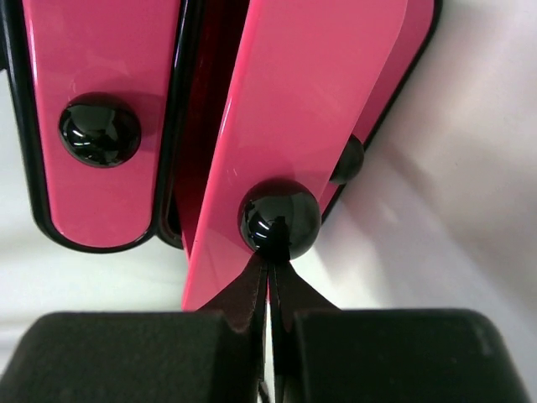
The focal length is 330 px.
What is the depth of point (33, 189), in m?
0.16
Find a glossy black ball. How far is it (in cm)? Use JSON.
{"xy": [99, 128], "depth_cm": 12.7}
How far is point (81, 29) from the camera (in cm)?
11.7
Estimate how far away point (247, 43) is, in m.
0.10
